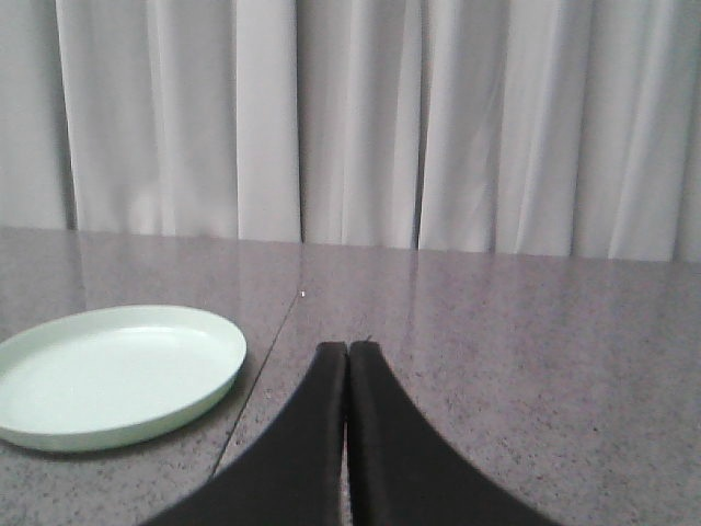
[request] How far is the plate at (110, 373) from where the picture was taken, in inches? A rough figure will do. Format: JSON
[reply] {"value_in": 16}
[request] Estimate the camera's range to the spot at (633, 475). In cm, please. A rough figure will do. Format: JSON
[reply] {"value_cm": 32}
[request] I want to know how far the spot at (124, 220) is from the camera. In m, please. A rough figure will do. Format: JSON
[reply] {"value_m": 0.80}
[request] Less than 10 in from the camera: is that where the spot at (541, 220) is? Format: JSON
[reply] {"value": false}
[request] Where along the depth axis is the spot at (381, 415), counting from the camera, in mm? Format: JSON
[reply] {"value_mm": 84}
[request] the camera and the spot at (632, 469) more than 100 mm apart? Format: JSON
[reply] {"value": true}
